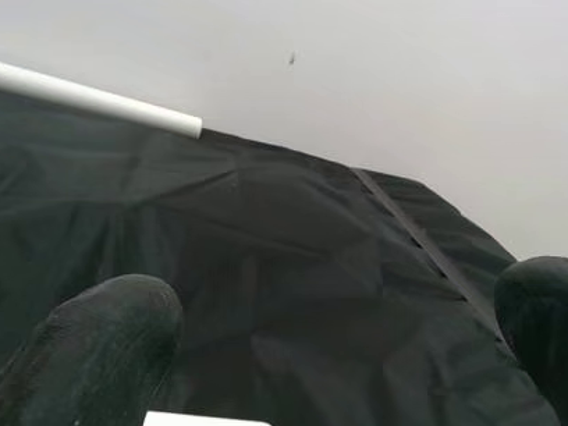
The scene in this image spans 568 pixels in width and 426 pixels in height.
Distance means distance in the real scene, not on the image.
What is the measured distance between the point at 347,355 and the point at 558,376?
221 mm

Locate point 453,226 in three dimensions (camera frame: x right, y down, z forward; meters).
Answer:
(0.180, 0.013, 0.600)

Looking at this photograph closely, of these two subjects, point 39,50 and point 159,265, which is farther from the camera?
point 39,50

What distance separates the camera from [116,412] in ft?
0.23

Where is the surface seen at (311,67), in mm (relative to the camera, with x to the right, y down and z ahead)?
(32, -172, 674)

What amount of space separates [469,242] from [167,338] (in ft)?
1.69

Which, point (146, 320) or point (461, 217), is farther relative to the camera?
point (461, 217)

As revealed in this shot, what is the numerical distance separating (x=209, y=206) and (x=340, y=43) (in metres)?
0.33

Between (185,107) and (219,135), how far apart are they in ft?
0.17

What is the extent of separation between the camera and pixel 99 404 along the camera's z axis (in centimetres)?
6.4

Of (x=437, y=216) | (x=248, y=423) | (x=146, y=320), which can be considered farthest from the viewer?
(x=437, y=216)

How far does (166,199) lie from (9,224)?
0.12 meters

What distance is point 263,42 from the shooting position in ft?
2.15

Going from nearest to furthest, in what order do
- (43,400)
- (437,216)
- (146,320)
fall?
(43,400)
(146,320)
(437,216)

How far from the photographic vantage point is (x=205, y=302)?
298 mm

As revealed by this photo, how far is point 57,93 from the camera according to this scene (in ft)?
1.97

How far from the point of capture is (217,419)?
0.663 feet

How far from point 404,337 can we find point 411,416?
77mm

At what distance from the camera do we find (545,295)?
0.09 meters

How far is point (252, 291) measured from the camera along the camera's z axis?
32.6cm

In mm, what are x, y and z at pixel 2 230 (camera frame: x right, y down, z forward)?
(-150, 9, 302)

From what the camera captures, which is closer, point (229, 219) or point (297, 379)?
point (297, 379)

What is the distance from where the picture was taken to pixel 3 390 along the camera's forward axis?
0.06 m
